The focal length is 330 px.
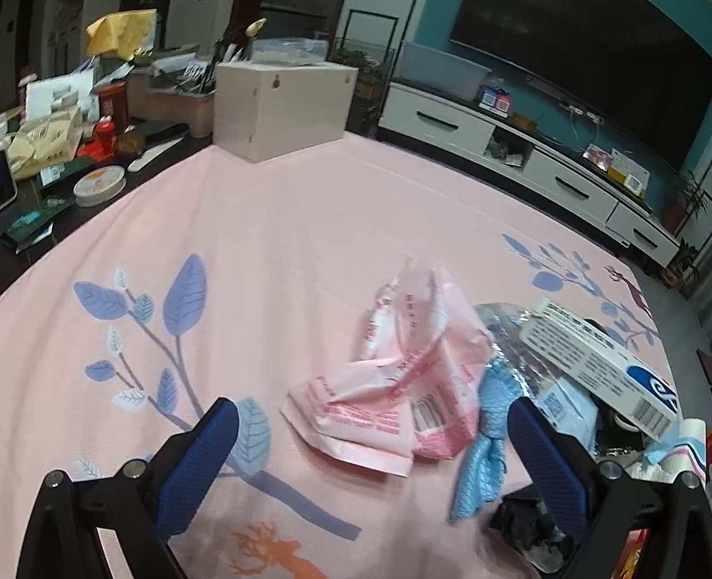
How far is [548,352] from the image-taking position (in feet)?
0.600

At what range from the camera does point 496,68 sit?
1524 millimetres

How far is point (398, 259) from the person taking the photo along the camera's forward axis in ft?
0.957

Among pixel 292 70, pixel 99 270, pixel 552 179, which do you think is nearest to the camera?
pixel 99 270

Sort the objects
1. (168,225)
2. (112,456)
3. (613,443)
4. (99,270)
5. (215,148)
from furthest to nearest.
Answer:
(215,148) > (168,225) > (99,270) > (613,443) > (112,456)

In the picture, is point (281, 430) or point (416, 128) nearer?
point (281, 430)

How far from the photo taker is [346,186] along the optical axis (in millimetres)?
372

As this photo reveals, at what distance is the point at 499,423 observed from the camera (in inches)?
6.48

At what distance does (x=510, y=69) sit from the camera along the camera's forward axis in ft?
4.875

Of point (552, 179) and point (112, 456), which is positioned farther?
point (552, 179)

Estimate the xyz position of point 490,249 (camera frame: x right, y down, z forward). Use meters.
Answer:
(0.150, -0.046, 0.347)

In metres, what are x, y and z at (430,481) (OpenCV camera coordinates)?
(0.040, 0.106, 0.157)

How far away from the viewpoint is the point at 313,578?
10.9 centimetres

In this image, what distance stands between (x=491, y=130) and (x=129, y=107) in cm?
166.7

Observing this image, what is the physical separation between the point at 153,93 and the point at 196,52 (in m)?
0.126

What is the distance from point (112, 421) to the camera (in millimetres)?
138

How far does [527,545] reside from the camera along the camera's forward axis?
10.4cm

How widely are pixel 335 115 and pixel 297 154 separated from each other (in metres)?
0.096

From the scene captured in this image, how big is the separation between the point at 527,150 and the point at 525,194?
0.264m

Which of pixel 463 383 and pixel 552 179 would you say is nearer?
pixel 463 383

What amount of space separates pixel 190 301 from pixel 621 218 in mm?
2150

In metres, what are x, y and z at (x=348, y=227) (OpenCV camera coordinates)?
(-0.007, -0.059, 0.311)

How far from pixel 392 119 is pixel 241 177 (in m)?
1.635
